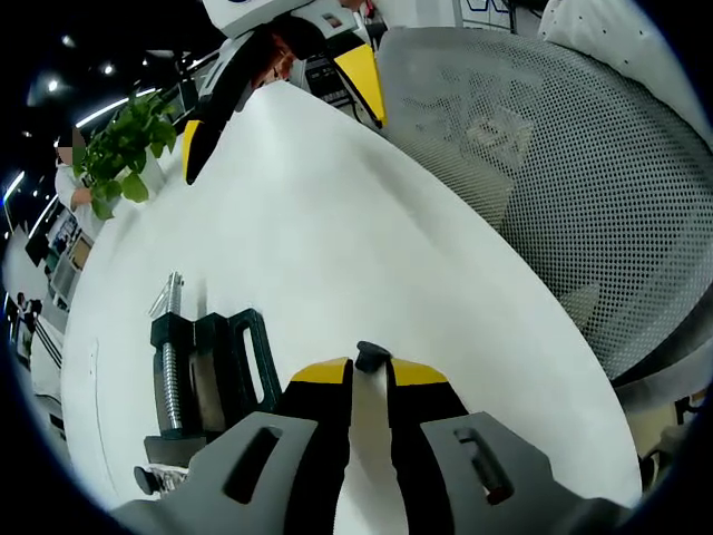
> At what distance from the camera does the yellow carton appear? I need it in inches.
no yellow carton in this image
